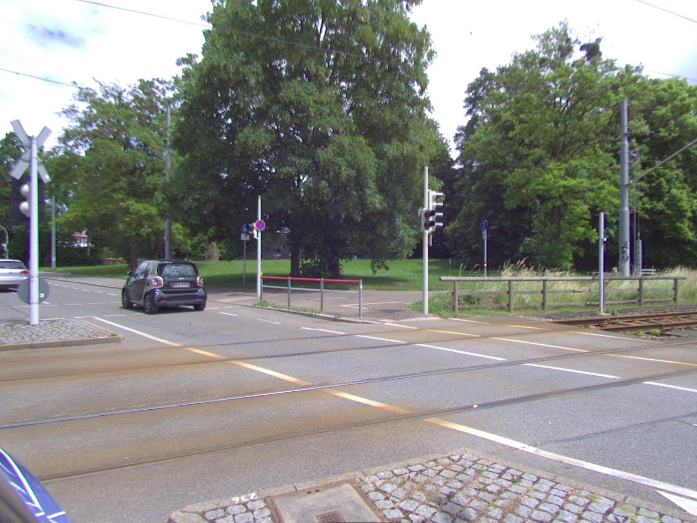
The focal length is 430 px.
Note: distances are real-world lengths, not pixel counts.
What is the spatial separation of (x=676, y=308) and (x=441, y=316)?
8563mm

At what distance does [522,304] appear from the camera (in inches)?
508

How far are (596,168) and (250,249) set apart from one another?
21135mm

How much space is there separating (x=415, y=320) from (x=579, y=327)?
10.9 ft

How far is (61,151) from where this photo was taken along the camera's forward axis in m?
39.4

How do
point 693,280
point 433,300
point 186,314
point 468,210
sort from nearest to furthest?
point 186,314
point 433,300
point 693,280
point 468,210

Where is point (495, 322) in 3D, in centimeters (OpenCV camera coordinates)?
(322, 128, 934)

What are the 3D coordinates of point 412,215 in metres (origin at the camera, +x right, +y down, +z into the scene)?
(3.27, -2.29, 21.91)

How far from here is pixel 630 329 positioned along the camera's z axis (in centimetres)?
851

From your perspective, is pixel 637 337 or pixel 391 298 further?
pixel 391 298

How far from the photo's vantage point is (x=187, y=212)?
20562mm

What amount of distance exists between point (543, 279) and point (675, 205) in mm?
20163

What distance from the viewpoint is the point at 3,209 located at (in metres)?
62.0

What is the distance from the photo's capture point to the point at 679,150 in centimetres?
2965

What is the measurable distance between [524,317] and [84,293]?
1516cm

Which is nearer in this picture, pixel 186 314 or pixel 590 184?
pixel 186 314

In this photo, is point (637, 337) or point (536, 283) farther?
point (536, 283)

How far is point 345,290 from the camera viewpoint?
1669cm

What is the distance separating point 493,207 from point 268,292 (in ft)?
74.5

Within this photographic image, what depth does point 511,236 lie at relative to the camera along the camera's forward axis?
3331 cm

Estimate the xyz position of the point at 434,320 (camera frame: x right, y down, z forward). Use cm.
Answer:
(199, 132, 1000)

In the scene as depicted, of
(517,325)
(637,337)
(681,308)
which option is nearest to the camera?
(637,337)

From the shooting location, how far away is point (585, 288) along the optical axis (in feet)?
49.5
